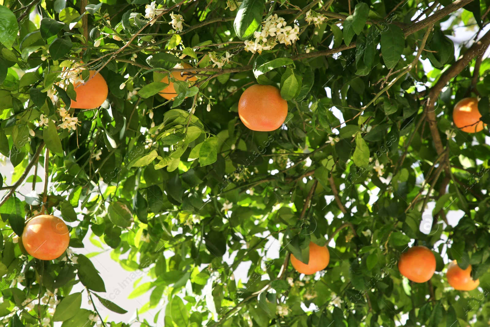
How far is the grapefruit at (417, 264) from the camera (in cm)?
381.6
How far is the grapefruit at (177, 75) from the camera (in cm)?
356.9
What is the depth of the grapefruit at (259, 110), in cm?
342.1
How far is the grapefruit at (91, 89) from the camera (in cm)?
348.3
